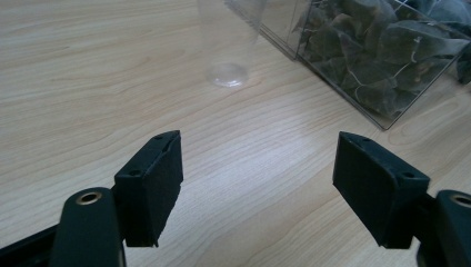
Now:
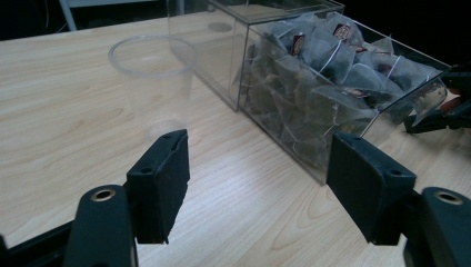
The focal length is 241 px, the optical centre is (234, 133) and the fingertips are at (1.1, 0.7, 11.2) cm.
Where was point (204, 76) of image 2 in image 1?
[261, 27]
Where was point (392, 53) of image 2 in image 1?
out of view
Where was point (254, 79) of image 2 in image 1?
[320, 22]
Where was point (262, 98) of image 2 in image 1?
[326, 43]
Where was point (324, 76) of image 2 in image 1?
[410, 6]
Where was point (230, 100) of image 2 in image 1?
[288, 49]
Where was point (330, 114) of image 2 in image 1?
[409, 48]
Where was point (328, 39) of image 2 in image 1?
out of view
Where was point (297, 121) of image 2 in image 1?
[364, 64]
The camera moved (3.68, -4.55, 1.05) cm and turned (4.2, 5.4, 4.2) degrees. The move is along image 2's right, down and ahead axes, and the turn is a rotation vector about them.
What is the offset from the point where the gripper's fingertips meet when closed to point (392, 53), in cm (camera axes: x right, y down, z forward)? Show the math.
Match in image 1: out of view, so can't triangulate
Depth by eye ~ 26.2 cm
Right of the camera ~ 17.4 cm
Down from the camera ~ -8.7 cm
From the fingertips = (right, down, depth) - fingertips = (17.4, -8.7, 26.2) - (1.1, 0.7, 11.2) = (16.3, -9.4, 15.0) cm
Would closing now pinch that exact spot? no
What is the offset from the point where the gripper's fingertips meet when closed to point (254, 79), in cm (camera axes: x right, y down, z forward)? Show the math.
Match in image 1: (320, 22)
Lens distortion: small
Corrected for the turn = (320, 22) rotated by (-4.2, -5.4, -4.2) degrees = (286, 41)
Disparity in y = 41 - 79 = -38 px
Pixels from centre = 41 - 133 = -92 px
Depth = (focal length * move down - pixels from centre * move ahead) / disparity = (241 * (-4.55) - (-92) * 1.05) / (-38) = (-1096.55 - (-96.6)) / (-38) = -999.95 / (-38) = 26.3 cm
Right of the camera = (x - centre x) * depth / focal length = (254 - 234) * 26.3 / 241 = 2.2 cm
Down from the camera = (y - centre y) * depth / focal length = (79 - 133) * 26.3 / 241 = -5.9 cm
From the fingertips = (right, down, depth) - fingertips = (2.2, -5.9, 26.3) - (1.1, 0.7, 11.2) = (1.1, -6.6, 15.1) cm
Would closing now pinch that exact spot? no
